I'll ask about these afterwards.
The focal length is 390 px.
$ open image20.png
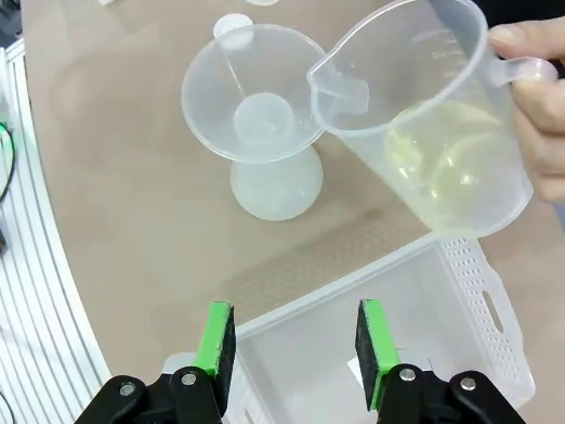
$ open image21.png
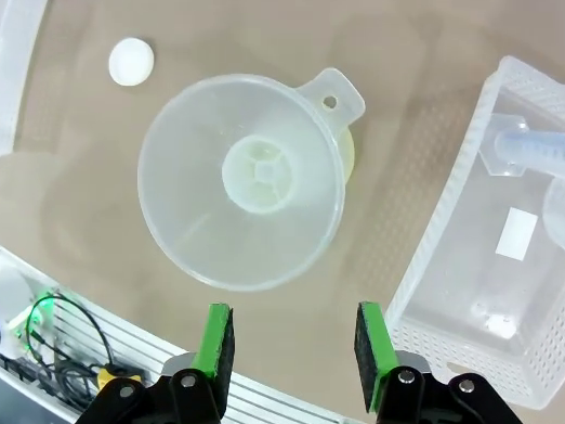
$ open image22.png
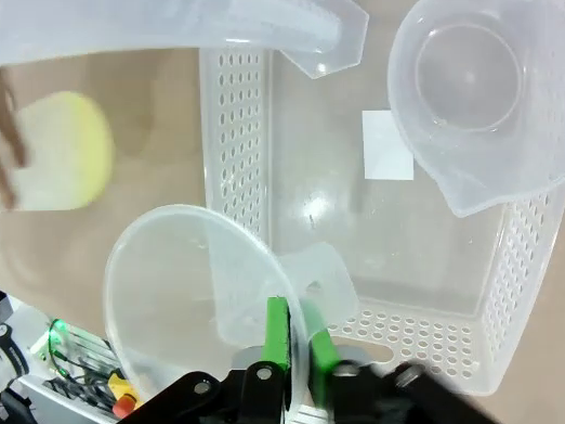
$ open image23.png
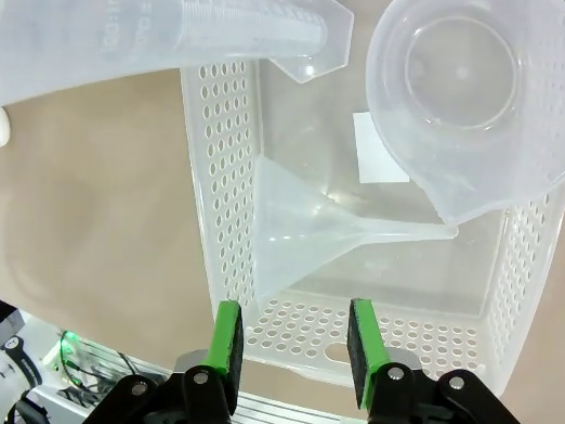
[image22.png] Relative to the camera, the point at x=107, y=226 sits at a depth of 39.6 cm.
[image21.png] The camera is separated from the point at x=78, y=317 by 67.7 cm.
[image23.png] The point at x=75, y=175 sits 37.9 cm from the camera.
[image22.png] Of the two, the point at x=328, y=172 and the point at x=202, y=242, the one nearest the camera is the point at x=202, y=242.
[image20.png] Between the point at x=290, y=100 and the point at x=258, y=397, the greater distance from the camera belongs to the point at x=258, y=397.
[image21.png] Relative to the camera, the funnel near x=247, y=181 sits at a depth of 22.8 cm.
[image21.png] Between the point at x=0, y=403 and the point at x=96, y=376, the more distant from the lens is the point at x=0, y=403.
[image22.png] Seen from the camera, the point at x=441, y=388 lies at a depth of 9.5 cm.
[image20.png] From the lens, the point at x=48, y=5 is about 53.7 cm away.
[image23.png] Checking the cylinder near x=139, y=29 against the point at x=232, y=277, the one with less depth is the cylinder near x=139, y=29.
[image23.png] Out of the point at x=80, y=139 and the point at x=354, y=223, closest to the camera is the point at x=354, y=223.
